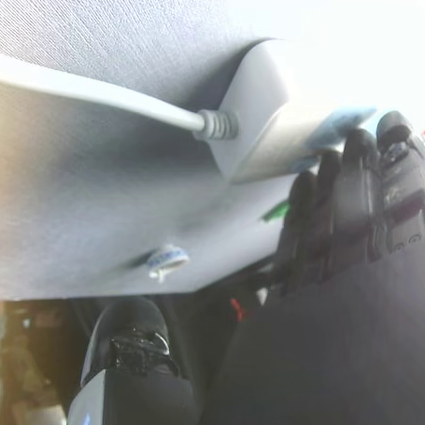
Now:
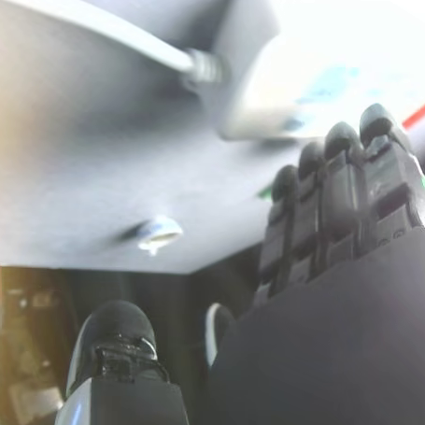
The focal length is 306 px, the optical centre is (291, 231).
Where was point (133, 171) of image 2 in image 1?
[143, 208]
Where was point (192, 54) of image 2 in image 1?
[202, 114]
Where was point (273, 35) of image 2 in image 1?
[278, 98]
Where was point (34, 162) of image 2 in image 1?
[51, 210]
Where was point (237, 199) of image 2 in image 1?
[242, 223]
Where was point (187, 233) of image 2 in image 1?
[193, 259]
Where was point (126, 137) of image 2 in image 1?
[138, 181]
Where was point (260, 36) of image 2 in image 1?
[266, 99]
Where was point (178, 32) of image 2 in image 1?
[189, 94]
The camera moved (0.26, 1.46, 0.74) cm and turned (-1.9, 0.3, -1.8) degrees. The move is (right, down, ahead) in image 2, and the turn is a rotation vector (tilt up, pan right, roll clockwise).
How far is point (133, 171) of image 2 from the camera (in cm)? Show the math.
In image 1: (143, 208)
Lens distortion: small
With the camera's turn undone = (143, 208) rotated by (1.9, -0.3, 1.8) degrees = (141, 193)
Shift in y = 193 - 171 = 22 px
Pixels from centre = 193 - 231 = -38 px
Depth = (focal length * move down - pixels from centre * move ahead) / shift = (306 * 1.46 - (-38) * 0.74) / 22 = (446.76 - (-28.12)) / 22 = 474.88 / 22 = 21.6 cm
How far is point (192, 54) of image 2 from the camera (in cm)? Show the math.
In image 1: (202, 114)
Lens distortion: small
With the camera's turn undone = (202, 114) rotated by (1.9, -0.3, 1.8) degrees = (203, 99)
Shift in y = 99 - 54 = 45 px
Pixels from centre = 99 - 231 = -132 px
Depth = (focal length * move down - pixels from centre * move ahead) / shift = (306 * 1.46 - (-132) * 0.74) / 45 = (446.76 - (-97.68)) / 45 = 544.44 / 45 = 12.1 cm
